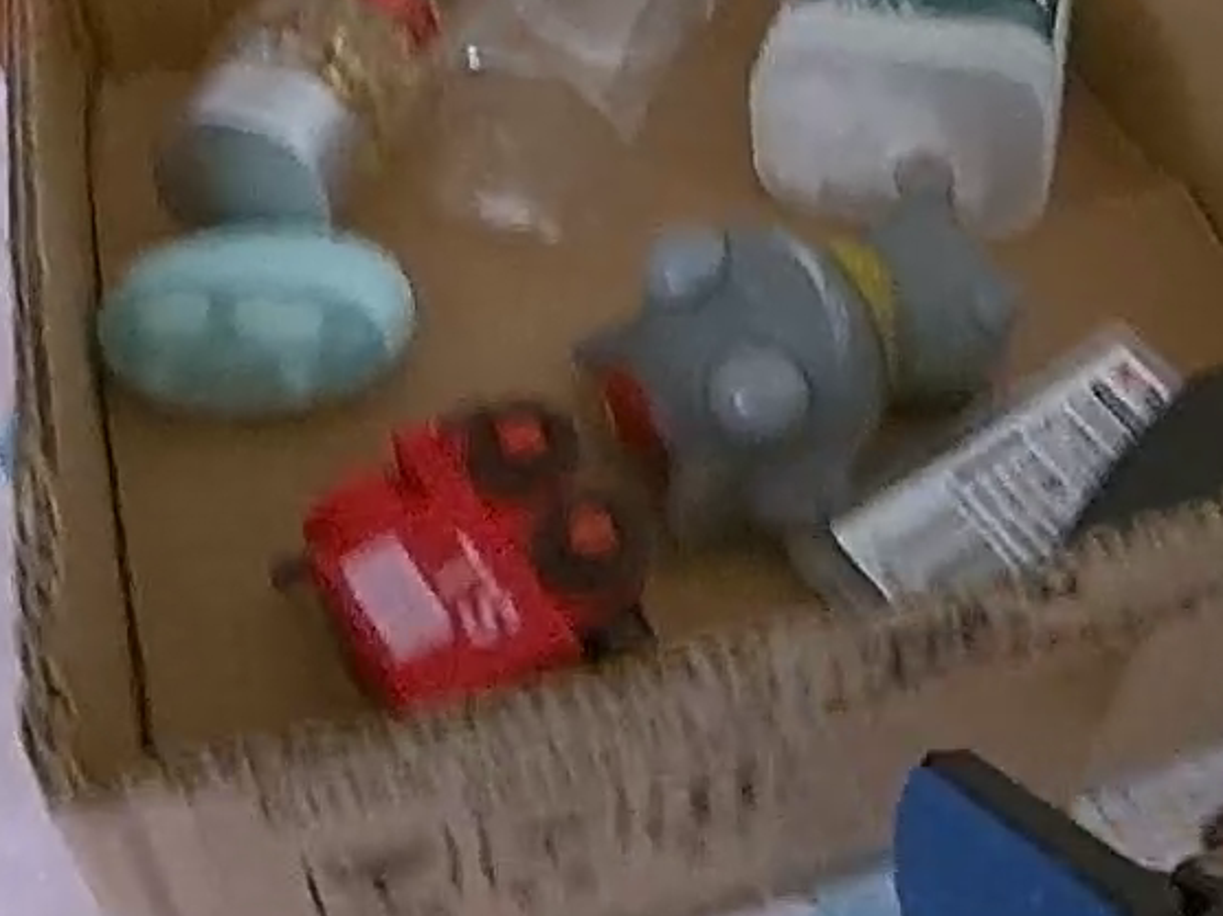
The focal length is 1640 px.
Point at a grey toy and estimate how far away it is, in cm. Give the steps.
Position in the image: (767, 345)
Edge pixels: (626, 441), (980, 251)
Size in pixels = sqrt((980 - 626)**2 + (441 - 251)**2) = 402 px
True size ~ 7.1 cm
Depth = focal length * true size / size in pixels = 1640 * 7.1 / 402 = 29.0 cm
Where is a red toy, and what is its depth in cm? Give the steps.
Position in the image: (475, 565)
Edge pixels: (324, 600), (627, 502)
Size in pixels = sqrt((627 - 324)**2 + (600 - 502)**2) = 318 px
True size ~ 5.0 cm
Depth = focal length * true size / size in pixels = 1640 * 5.0 / 318 = 25.8 cm
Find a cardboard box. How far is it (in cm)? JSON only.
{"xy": [293, 842], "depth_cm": 20.0}
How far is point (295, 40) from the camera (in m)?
0.328
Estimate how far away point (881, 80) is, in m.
0.314
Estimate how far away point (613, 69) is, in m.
0.327
